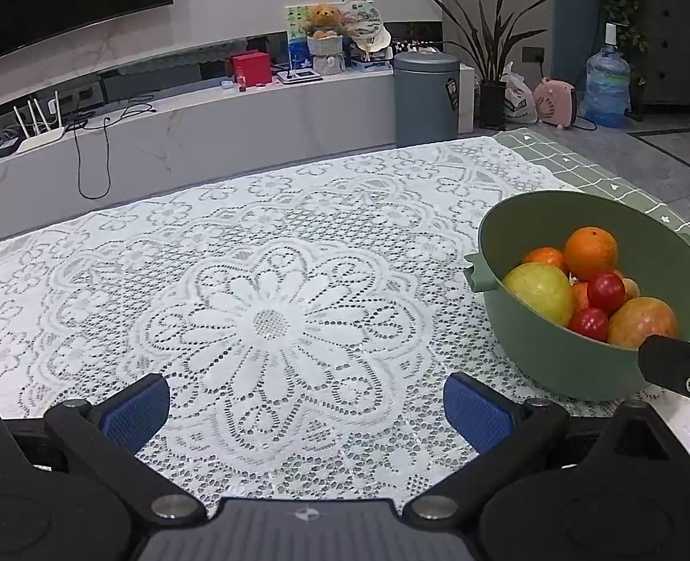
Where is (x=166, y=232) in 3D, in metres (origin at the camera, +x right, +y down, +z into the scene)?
(-0.213, -0.058, 0.500)

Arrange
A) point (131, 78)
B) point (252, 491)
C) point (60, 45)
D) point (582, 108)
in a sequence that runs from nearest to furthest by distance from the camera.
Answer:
1. point (252, 491)
2. point (60, 45)
3. point (131, 78)
4. point (582, 108)

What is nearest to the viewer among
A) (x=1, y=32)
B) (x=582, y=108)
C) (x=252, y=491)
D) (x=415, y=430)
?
(x=252, y=491)

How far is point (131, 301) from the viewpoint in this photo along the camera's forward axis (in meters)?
0.394

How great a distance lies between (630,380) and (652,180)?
5.893 feet

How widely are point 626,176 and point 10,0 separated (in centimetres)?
253.2

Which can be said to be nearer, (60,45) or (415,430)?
(415,430)

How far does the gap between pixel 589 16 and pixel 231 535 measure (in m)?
2.924

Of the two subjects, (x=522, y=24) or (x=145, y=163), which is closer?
(x=145, y=163)

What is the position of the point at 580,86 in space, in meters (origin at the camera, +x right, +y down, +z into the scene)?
(1.468, -1.163, 2.249)

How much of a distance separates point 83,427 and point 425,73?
1594mm

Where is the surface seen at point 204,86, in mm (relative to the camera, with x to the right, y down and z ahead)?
(-564, -795, 1625)

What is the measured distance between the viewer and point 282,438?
0.274 meters

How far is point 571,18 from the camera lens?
6.497 feet

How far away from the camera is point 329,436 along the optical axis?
0.275 meters

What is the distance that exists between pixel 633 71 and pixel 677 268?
2.517m

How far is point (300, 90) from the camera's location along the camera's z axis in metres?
1.536

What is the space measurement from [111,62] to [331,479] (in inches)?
70.00

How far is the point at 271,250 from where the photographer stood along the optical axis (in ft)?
1.485

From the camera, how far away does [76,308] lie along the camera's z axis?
38.6 centimetres

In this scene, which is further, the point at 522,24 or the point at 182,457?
the point at 522,24

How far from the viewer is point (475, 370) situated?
31.4 cm

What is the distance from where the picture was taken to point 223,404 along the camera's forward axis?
0.298 metres
